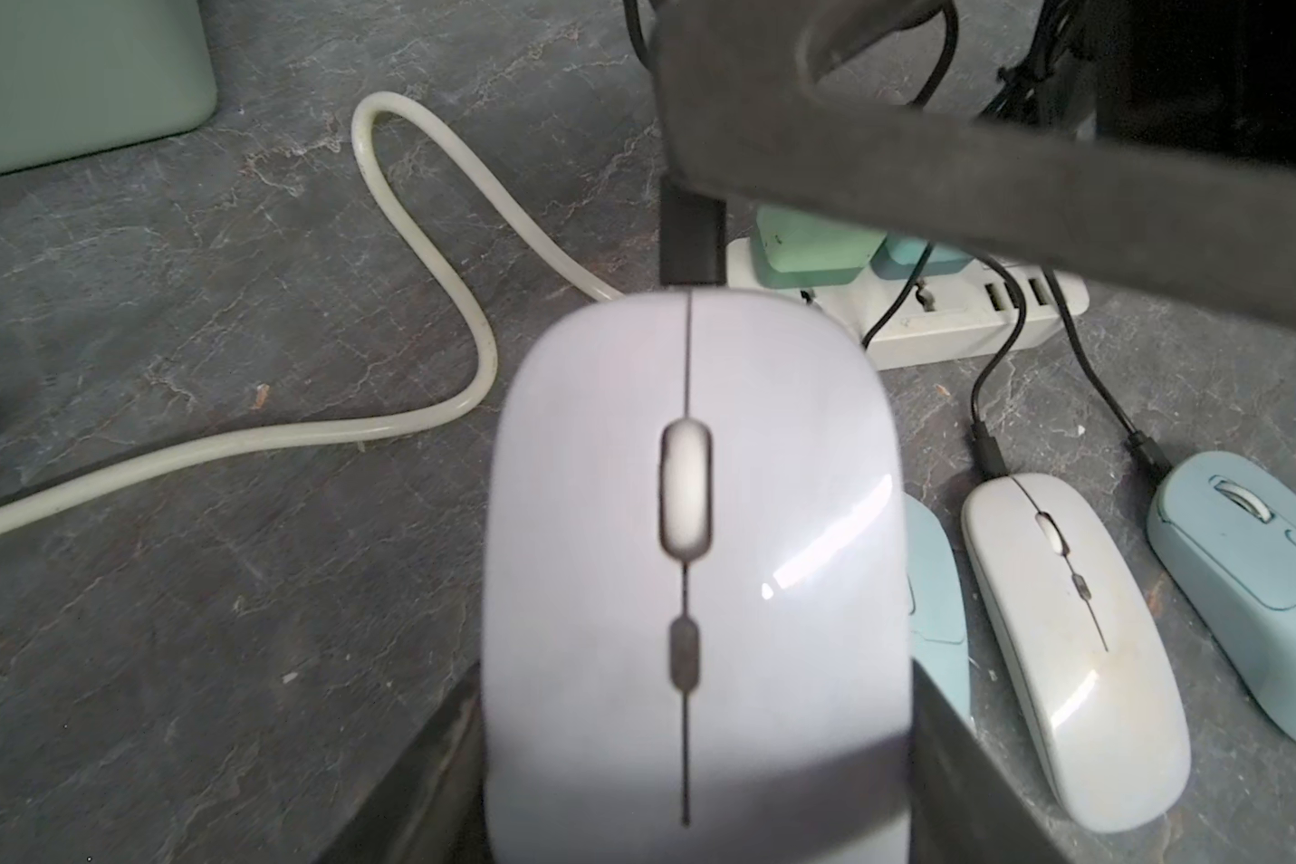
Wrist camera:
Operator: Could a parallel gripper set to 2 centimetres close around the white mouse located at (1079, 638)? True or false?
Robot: false
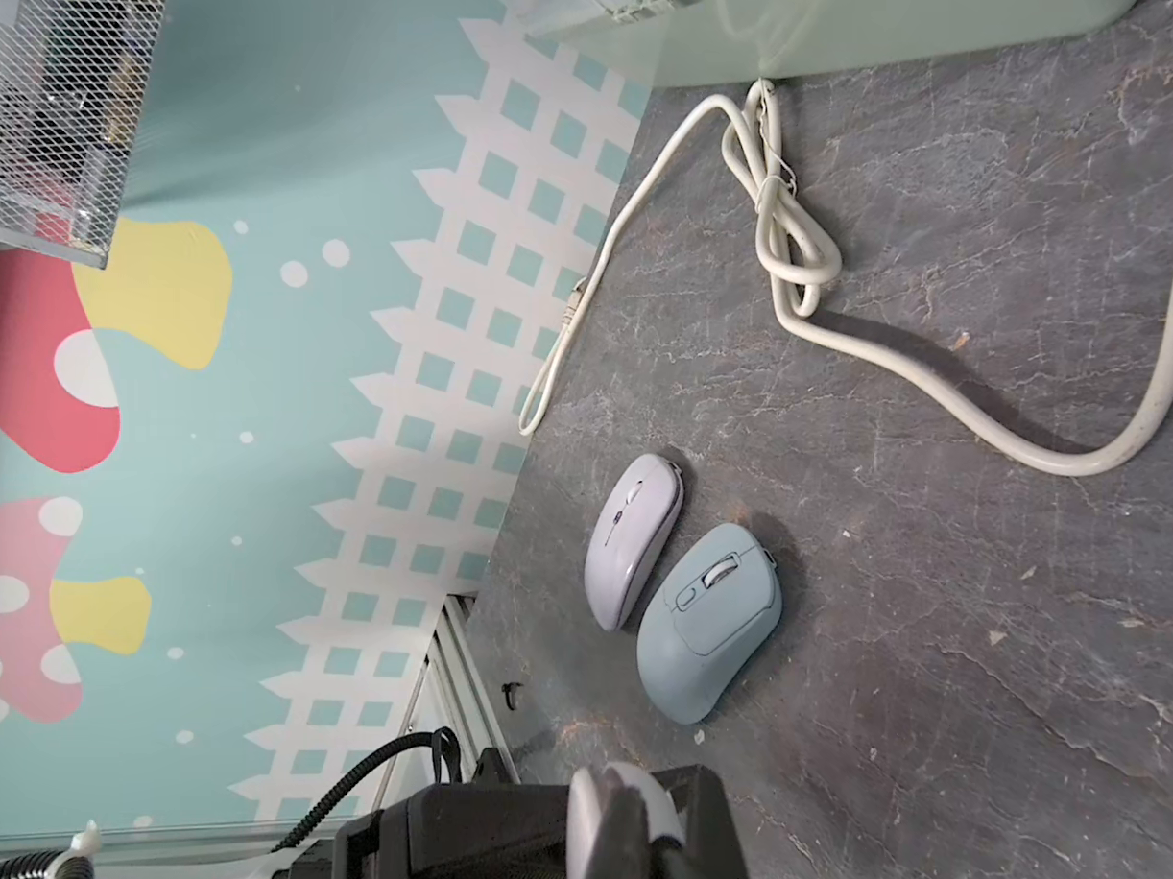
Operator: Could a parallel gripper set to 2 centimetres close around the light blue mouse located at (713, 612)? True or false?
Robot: false
